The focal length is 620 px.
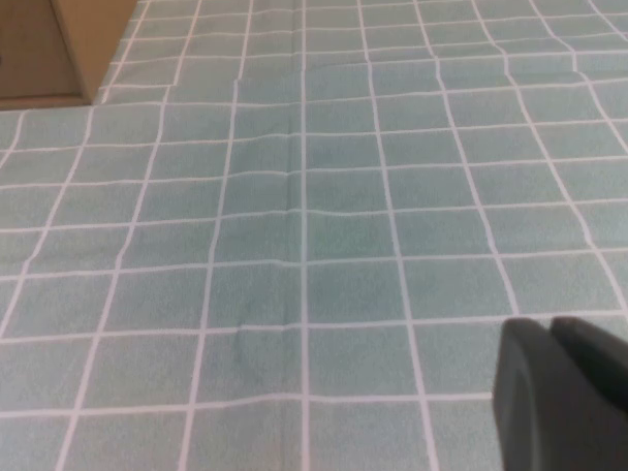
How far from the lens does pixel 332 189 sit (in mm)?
357

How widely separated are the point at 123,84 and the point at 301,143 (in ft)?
0.521

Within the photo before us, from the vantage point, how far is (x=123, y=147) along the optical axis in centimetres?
40.1

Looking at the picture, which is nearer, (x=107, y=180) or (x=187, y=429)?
(x=187, y=429)

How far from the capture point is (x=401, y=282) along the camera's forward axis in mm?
301

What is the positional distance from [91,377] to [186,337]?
0.043 m

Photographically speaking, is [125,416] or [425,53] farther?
[425,53]

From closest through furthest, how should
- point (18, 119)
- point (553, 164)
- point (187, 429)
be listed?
1. point (187, 429)
2. point (553, 164)
3. point (18, 119)

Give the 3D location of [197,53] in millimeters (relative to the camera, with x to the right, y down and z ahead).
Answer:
(-92, -144, 495)

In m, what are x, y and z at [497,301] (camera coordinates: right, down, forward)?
(0.084, 0.030, 0.289)

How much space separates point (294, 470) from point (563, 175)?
226 mm

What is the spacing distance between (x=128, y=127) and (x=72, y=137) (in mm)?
36

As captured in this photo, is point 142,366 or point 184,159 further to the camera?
point 184,159

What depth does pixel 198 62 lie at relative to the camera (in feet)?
1.582

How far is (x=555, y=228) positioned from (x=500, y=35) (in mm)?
222

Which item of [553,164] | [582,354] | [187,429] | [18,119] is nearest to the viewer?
[582,354]

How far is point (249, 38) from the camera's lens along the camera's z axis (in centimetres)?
50.9

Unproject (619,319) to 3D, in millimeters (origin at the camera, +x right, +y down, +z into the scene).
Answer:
(134, 37, 278)

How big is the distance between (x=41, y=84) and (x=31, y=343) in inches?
8.75

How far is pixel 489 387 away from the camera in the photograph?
255 millimetres

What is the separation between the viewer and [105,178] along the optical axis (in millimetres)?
377

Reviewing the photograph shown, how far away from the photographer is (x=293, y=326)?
0.931 ft

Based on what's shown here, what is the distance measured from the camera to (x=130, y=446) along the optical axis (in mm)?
244
